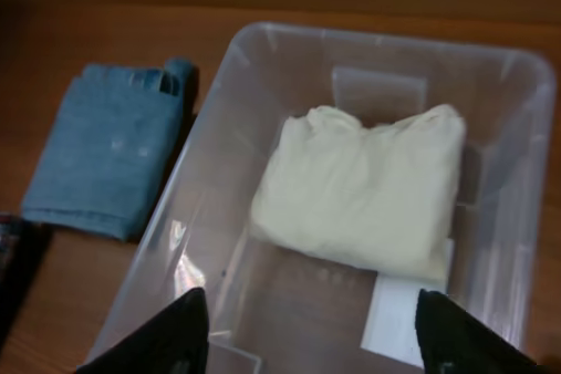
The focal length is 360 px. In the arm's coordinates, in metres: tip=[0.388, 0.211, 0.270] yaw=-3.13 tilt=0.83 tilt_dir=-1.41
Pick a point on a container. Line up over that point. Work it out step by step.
Container: at (288, 298)
Where the gripper would land: (369, 315)
Gap right in the picture ≈ -0.084 m
Gap up in the picture ≈ 0.017 m
Picture right, in the arm's axes = (cos(yaw), sin(yaw)) = (cos(-3.13), sin(-3.13)) = (-1.000, -0.012)
Picture up, in the arm's axes = (-sin(yaw), cos(yaw)) = (0.012, -1.000)
Move = gap right * picture right + gap up * picture up = -0.084 * (-1.000, -0.012) + 0.017 * (0.012, -1.000) = (0.084, -0.016) m
Goal = tip + move = (0.388, 0.211) + (0.084, -0.016) = (0.472, 0.195) m
Distance to move = sqrt(0.084^2 + (-0.016)^2) = 0.086 m
Lined up before moving (within 0.02 m)? 0.086 >= 0.02, so no
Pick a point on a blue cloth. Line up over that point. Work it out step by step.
Blue cloth: at (92, 193)
Where the gripper would land: (369, 315)
Gap right in the picture ≈ -0.314 m
Gap up in the picture ≈ 0.132 m
Picture right, in the arm's axes = (cos(yaw), sin(yaw)) = (cos(-3.13), sin(-3.13)) = (-1.000, -0.012)
Picture up, in the arm's axes = (-sin(yaw), cos(yaw)) = (0.012, -1.000)
Move = gap right * picture right + gap up * picture up = -0.314 * (-1.000, -0.012) + 0.132 * (0.012, -1.000) = (0.316, -0.128) m
Goal = tip + move = (0.388, 0.211) + (0.316, -0.128) = (0.704, 0.083) m
Distance to move = sqrt(0.316^2 + (-0.128)^2) = 0.341 m
Lined up before moving (within 0.02 m)? 0.341 >= 0.02, so no
